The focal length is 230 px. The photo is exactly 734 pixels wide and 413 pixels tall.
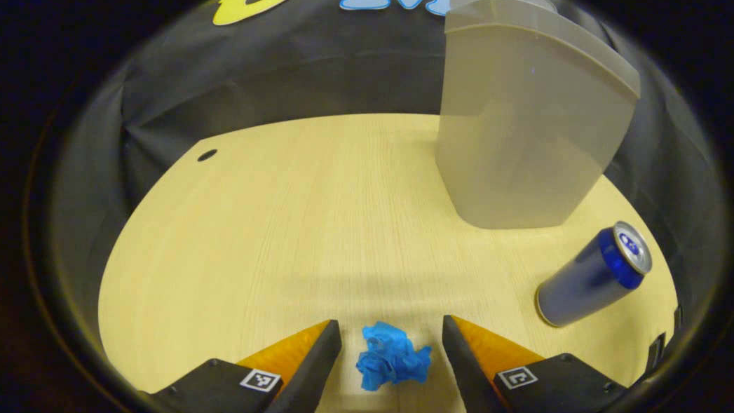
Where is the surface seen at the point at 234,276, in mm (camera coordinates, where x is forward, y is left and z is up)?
(198, 144, -79)

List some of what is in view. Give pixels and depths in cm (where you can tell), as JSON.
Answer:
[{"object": "blue paper", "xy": [392, 365]}, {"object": "bin", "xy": [526, 130], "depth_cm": 13.5}, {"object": "table", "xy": [277, 235], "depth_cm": 23.9}, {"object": "can", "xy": [594, 275]}]

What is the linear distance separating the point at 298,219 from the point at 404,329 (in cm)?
17.9

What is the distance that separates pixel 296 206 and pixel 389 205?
117 mm

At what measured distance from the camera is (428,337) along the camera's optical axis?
5.76 inches

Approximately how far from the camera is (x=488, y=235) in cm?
22.5

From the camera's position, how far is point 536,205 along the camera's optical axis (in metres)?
0.20

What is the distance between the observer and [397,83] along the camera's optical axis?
46.8cm

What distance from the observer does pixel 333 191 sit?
0.29 meters

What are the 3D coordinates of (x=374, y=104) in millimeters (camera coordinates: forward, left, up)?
(523, -12, 298)

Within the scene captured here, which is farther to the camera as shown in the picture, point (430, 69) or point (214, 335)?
point (430, 69)

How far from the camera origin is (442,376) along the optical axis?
11.7 cm

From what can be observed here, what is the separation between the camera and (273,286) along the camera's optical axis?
190 mm

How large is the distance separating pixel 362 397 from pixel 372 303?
95mm

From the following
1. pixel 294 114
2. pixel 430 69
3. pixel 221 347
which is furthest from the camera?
pixel 294 114

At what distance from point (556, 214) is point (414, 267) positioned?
0.20 metres

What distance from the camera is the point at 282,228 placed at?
0.25 m

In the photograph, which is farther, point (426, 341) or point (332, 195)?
point (332, 195)
